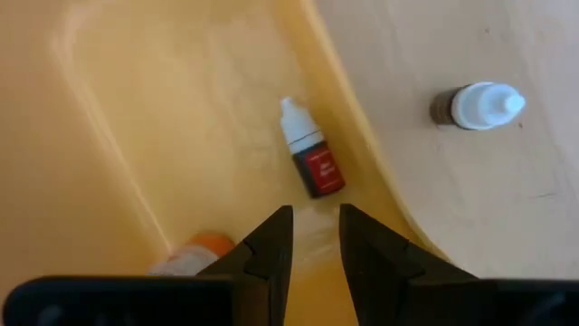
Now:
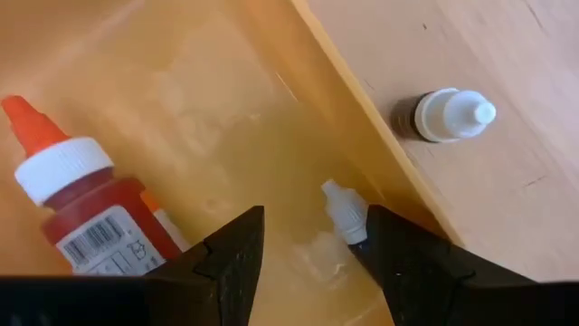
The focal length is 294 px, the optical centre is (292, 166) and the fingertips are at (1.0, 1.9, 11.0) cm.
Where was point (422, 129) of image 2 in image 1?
[456, 116]
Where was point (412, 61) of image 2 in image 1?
[465, 58]
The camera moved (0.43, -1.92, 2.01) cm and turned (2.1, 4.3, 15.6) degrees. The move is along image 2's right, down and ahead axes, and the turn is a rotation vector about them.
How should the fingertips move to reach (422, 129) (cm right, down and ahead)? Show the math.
In image 1: (456, 116)
Lens distortion: small
Without the rotation = (456, 116) rotated by (-2.1, -4.3, -15.6) degrees = (410, 91)
Parallax in y = 91 - 129 = -38 px
Pixels from centre = 91 - 166 = -75 px
Depth = (focal length · move down - pixels from centre · move ahead) / parallax = (294 · (-1.92) - (-75) · 2.01) / (-38) = (-564.48 - (-150.75)) / (-38) = -413.73 / (-38) = 10.9 cm
Right of the camera = (x - centre x) · depth / focal length = (422 - 292) · 10.9 / 294 = 4.8 cm
Down from the camera = (y - centre y) · depth / focal length = (129 - 166) · 10.9 / 294 = -1.4 cm
From the fingertips = (right, down, depth) - fingertips = (4.8, -1.4, 10.9) - (1.0, 1.9, 11.0) = (3.8, -3.3, -0.1) cm
Between the fingers? no
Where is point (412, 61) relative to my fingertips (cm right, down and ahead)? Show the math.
In image 1: (465, 58)
Lens distortion: small
Without the rotation = (465, 58) rotated by (-2.1, -4.3, -15.6) degrees = (403, 36)
Parallax in y = 36 - 61 = -25 px
Pixels from centre = 36 - 166 = -130 px
Depth = (focal length · move down - pixels from centre · move ahead) / parallax = (294 · (-1.92) - (-130) · 2.01) / (-25) = (-564.48 - (-261.3)) / (-25) = -303.18 / (-25) = 12.1 cm
Right of the camera = (x - centre x) · depth / focal length = (412 - 292) · 12.1 / 294 = 4.9 cm
Down from the camera = (y - centre y) · depth / focal length = (61 - 166) · 12.1 / 294 = -4.3 cm
From the fingertips = (right, down, depth) - fingertips = (4.9, -4.3, 12.1) - (1.0, 1.9, 11.0) = (3.9, -6.2, 1.1) cm
Between the fingers? no
